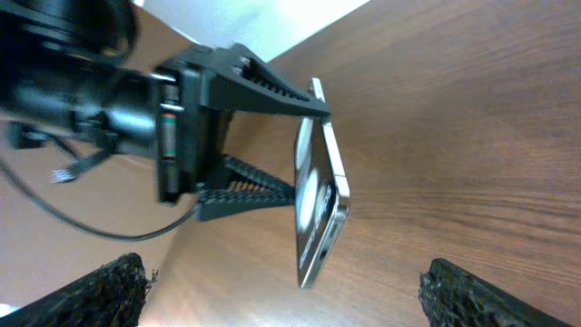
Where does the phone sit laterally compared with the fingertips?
I need to move sideways to line up with the phone, and the move is 1.6 cm to the right.
